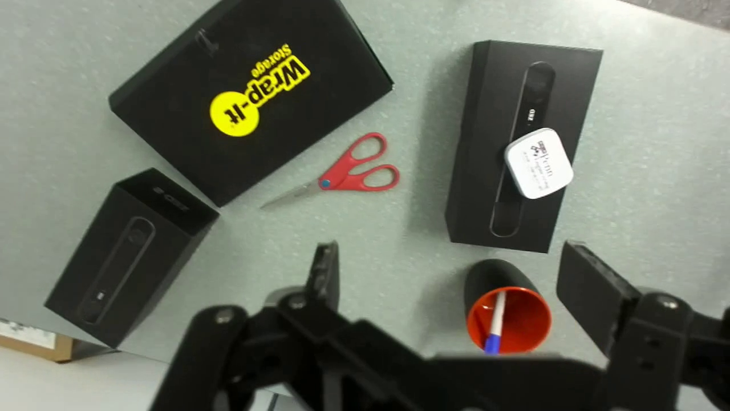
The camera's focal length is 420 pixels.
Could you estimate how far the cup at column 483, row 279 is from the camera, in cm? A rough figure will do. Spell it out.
forty-eight centimetres
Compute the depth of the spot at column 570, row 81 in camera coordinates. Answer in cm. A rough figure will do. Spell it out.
thirty-eight centimetres
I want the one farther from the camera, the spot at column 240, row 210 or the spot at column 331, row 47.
the spot at column 240, row 210
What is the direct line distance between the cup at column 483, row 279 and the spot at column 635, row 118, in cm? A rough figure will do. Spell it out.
twenty-four centimetres
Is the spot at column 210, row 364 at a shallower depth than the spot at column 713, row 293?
yes
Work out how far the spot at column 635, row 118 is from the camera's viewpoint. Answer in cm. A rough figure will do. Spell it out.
forty-six centimetres
